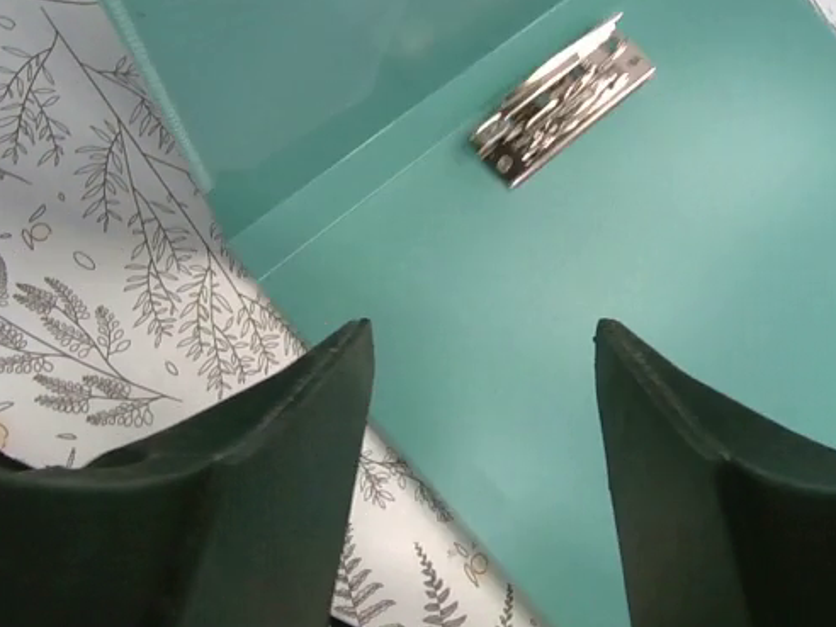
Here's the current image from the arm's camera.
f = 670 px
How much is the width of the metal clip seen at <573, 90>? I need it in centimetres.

About 3.3 cm across.

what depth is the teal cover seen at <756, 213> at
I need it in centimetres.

31.5 cm or so.

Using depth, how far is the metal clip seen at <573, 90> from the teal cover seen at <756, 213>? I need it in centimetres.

I'd say 10.5 cm.

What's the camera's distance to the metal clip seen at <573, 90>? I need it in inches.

Looks like 11.7 in.

